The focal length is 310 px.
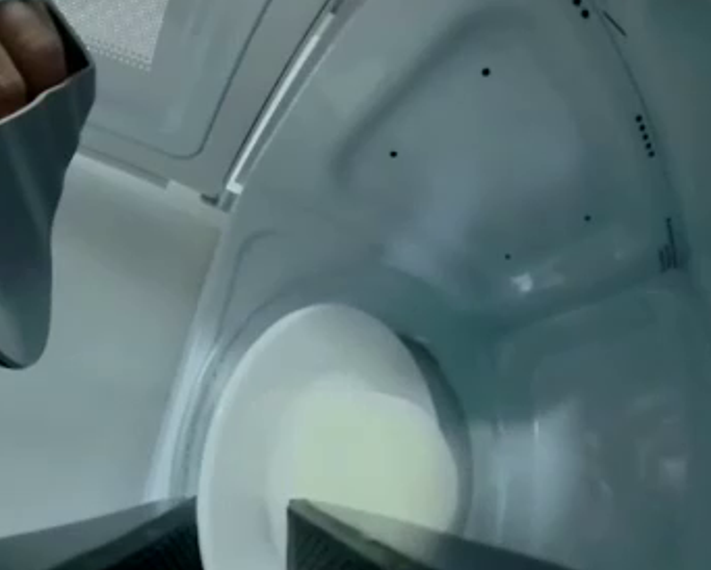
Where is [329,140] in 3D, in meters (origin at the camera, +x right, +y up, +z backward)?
(-0.010, 0.071, -0.154)

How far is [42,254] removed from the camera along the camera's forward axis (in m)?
0.060

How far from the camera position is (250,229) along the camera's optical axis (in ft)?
0.513

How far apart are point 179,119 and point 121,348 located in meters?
0.126

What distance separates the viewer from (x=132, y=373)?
0.125 meters

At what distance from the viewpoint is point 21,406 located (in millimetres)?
84

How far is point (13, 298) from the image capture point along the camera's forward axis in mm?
49

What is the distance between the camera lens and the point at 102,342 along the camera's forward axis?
0.121 metres

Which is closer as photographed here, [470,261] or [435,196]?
[435,196]

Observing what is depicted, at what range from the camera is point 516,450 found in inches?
9.11

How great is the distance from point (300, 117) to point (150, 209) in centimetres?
10.3

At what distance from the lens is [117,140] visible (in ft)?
0.477

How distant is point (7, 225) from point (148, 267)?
113 millimetres

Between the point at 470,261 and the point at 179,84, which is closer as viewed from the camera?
the point at 179,84

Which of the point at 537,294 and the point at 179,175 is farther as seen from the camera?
the point at 537,294

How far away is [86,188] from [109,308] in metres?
0.081

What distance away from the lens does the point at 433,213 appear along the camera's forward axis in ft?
0.667

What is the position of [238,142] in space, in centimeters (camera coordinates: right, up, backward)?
(-5.7, 7.7, -15.4)

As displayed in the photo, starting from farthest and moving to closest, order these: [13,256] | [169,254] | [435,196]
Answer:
1. [435,196]
2. [169,254]
3. [13,256]

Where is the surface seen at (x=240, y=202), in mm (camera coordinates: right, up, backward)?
(-61, 47, -165)

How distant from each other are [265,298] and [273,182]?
0.070 meters

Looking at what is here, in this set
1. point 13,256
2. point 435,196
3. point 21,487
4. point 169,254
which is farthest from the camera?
point 435,196

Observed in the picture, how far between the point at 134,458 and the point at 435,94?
0.737ft
